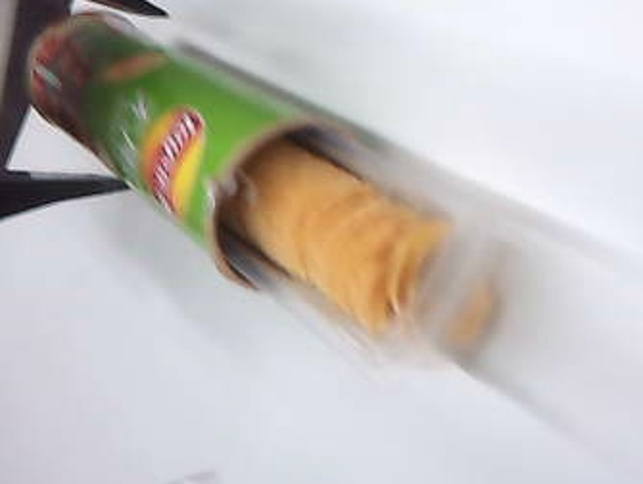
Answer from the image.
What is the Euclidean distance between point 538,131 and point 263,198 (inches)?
3.9 in.
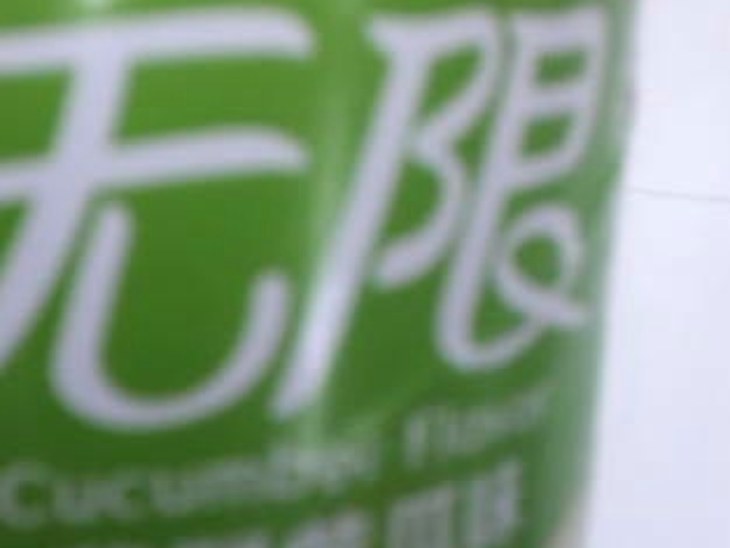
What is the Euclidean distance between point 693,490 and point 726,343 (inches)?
1.2 in.
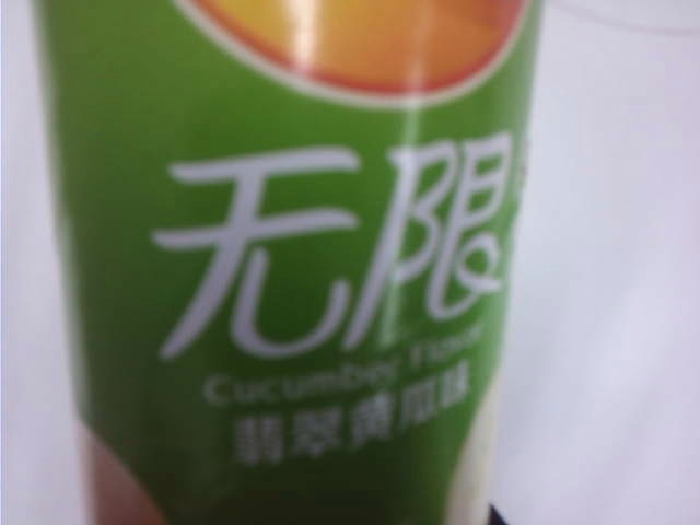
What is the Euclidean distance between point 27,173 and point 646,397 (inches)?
6.6 in.
